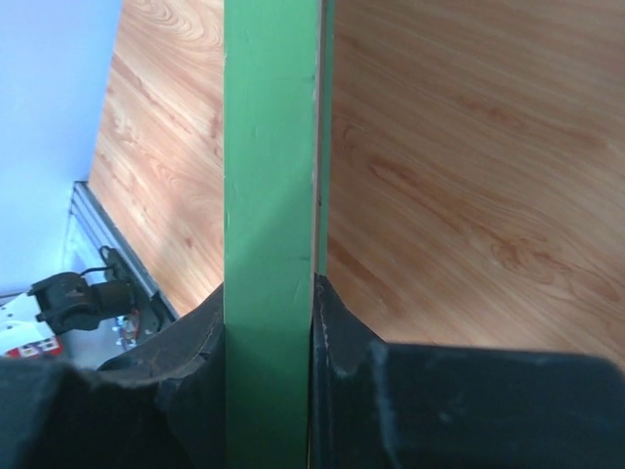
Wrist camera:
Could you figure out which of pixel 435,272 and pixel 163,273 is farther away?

pixel 163,273

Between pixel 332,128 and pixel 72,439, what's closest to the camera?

pixel 72,439

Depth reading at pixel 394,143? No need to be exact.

roughly 14 inches

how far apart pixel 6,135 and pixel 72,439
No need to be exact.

roughly 34 inches

